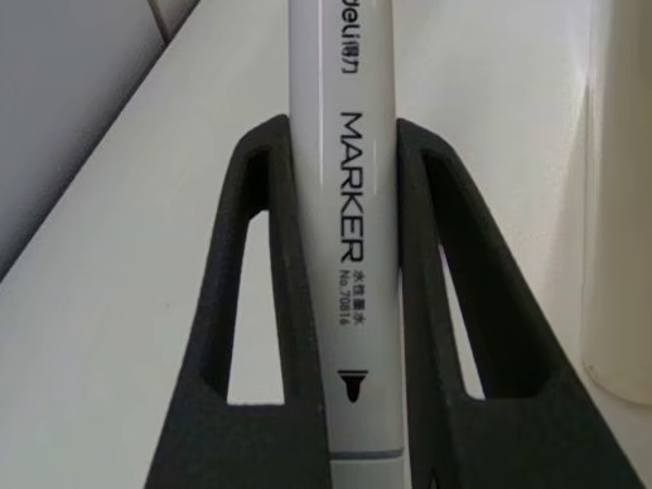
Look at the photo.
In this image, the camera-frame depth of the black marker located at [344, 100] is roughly 11.6 centimetres.
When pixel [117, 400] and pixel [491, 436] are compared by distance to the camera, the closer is pixel [491, 436].
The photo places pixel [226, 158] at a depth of 24.1 centimetres.
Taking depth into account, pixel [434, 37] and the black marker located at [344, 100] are 14.9 centimetres apart.
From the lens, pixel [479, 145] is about 22.3 centimetres away.
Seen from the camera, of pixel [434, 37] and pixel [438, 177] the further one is pixel [434, 37].
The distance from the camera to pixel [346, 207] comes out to 11.5 centimetres.
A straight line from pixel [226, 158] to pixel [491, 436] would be 17.3 centimetres long.
